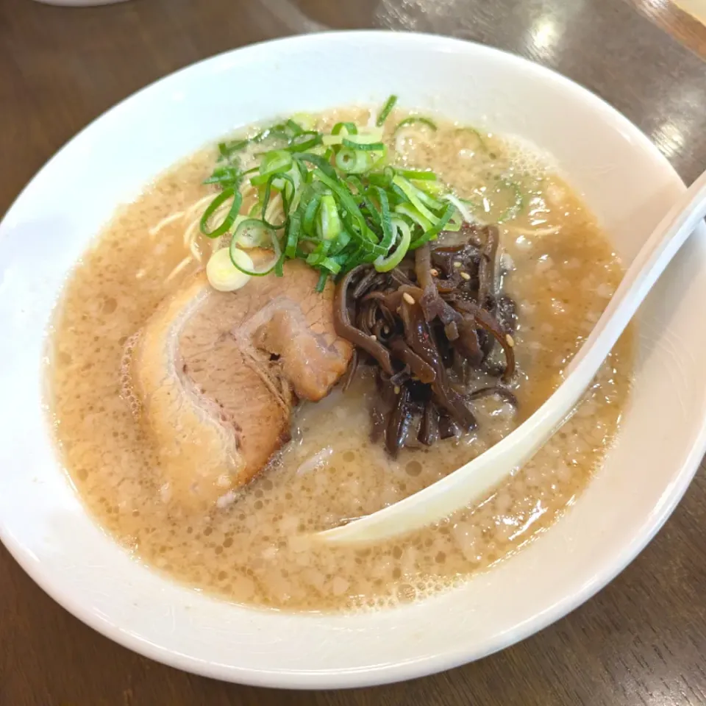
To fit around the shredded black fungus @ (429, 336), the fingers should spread five centimetres.
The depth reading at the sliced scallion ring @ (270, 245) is twenty-five centimetres.
